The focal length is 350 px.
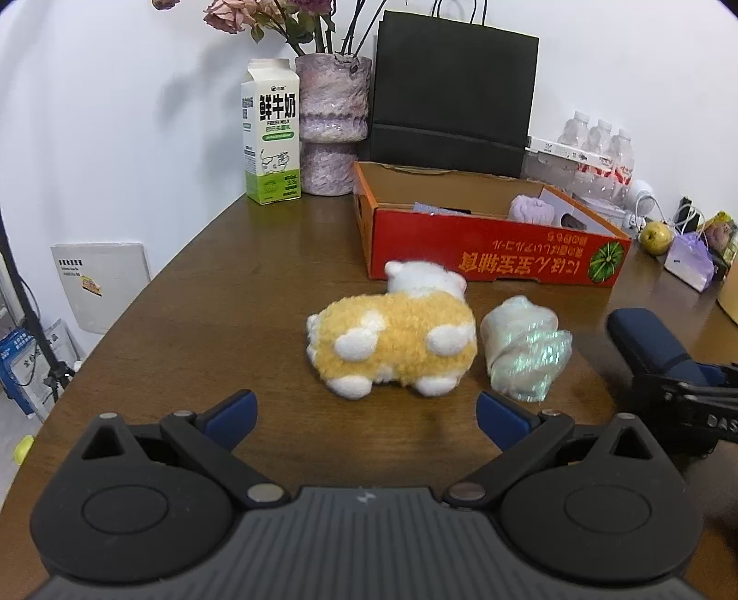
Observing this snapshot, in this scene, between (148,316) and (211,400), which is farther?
(148,316)

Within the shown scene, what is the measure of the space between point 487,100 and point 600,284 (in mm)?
324

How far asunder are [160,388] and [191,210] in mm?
613

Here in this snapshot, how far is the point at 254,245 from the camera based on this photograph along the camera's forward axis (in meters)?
0.38

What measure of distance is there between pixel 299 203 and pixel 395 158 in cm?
16.9

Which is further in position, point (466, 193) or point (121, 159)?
point (121, 159)

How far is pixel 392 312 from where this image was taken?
0.20 m

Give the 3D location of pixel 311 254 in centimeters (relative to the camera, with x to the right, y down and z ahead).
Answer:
(-6.1, -5.8, 37.1)

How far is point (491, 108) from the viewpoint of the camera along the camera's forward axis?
1.480 feet

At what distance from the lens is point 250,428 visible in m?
0.13

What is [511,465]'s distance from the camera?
0.07 metres

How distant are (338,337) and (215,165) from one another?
619 mm

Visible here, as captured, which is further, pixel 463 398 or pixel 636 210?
pixel 636 210

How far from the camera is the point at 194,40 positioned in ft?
1.54

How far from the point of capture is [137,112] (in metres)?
0.55

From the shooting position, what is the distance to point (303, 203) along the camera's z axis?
1.693ft

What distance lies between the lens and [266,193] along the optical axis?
0.50m

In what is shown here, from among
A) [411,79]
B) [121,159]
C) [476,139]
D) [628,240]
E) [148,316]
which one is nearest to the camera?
[148,316]

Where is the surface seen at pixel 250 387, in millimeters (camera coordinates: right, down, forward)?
(-75, 52, 210)

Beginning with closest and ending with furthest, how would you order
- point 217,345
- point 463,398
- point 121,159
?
point 463,398 < point 217,345 < point 121,159

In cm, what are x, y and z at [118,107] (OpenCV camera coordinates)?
(-57.0, -45.8, 53.2)

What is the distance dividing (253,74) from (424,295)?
0.43m

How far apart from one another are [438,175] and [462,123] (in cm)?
9.9
